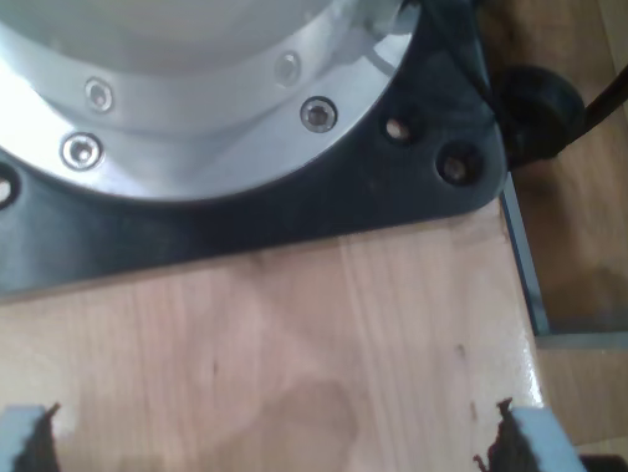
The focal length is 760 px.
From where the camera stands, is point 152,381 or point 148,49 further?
point 152,381

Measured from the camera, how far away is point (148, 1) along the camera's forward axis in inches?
3.43

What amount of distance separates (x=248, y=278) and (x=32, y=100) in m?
0.069

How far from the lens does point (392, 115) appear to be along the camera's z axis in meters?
0.174

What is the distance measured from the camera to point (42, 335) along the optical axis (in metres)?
0.176

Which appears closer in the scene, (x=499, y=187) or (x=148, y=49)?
(x=148, y=49)

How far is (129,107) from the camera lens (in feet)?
0.397

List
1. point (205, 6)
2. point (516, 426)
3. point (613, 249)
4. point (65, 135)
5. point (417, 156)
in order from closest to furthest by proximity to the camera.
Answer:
point (205, 6), point (516, 426), point (65, 135), point (417, 156), point (613, 249)

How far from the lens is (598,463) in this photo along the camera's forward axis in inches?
4.66

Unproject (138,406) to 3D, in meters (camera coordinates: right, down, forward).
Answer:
(-0.041, 0.040, 0.177)

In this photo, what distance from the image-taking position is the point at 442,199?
0.187 meters

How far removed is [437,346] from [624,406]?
34.86 inches

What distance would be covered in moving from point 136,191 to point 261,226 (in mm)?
29

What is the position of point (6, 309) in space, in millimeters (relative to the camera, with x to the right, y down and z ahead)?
(-71, 17, 176)

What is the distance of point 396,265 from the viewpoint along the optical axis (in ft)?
0.616

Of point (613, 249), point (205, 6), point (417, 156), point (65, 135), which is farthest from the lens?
point (613, 249)

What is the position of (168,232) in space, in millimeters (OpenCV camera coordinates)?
(-32, -1, 165)

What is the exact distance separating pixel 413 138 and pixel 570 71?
36.45 inches

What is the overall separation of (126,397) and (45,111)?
0.236 feet

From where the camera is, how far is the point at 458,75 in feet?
0.630

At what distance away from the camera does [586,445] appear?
0.966 m

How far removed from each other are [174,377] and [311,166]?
5.9 cm

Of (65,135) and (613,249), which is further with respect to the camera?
(613,249)
